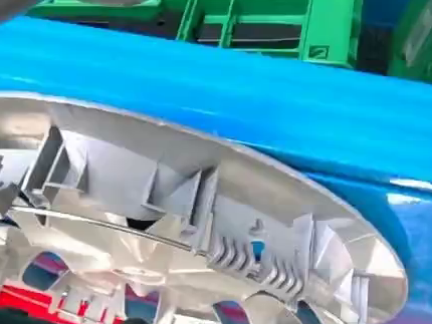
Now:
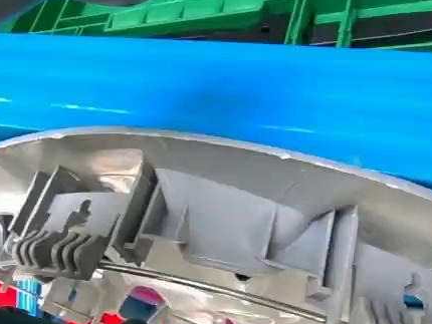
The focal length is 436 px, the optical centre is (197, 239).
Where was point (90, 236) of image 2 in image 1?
[4, 183]
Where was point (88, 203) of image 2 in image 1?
[1, 157]
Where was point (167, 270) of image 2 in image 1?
[68, 212]
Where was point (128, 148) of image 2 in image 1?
[36, 113]
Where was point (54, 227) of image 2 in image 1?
out of view
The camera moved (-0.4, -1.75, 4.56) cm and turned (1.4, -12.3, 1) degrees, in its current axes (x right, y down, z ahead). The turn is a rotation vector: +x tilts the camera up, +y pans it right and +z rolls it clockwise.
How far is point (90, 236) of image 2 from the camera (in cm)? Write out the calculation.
Same point in image 1: (4, 183)
Lens distortion: small
Without the rotation = (4, 183) rotated by (-1.4, 12.3, -1) degrees = (107, 200)
Disparity in y = 200 - 236 = -36 px
Pixels from centre = 200 - 239 = -39 px
Depth = (focal length × move down - pixels from centre × move ahead) / disparity = (436 × (-1.75) - (-39) × 4.56) / (-36) = (-763 - (-177.84)) / (-36) = -585.16 / (-36) = 16.3 cm
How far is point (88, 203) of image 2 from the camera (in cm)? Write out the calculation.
Same point in image 1: (1, 157)
Lens distortion: small
Without the rotation = (1, 157) rotated by (-1.4, 12.3, -1) degrees = (104, 176)
Disparity in y = 176 - 203 = -27 px
Pixels from centre = 176 - 239 = -63 px
Depth = (focal length × move down - pixels from centre × move ahead) / disparity = (436 × (-1.75) - (-63) × 4.56) / (-27) = (-763 - (-287.28)) / (-27) = -475.72 / (-27) = 17.6 cm
